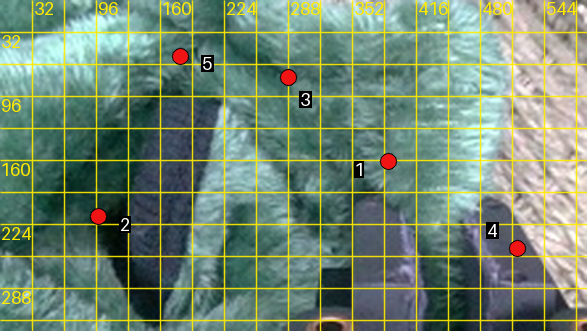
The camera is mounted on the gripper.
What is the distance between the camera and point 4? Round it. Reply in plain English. The image puts point 4 at a depth of 3 inches.
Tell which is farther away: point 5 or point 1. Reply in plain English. Between point 5 and point 1, the more distant from the lens is point 5.
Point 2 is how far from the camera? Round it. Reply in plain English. From the look of it, point 2 is 5 inches from the camera.
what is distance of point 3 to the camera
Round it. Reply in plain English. The distance from the camera to point 3 is 5 inches.
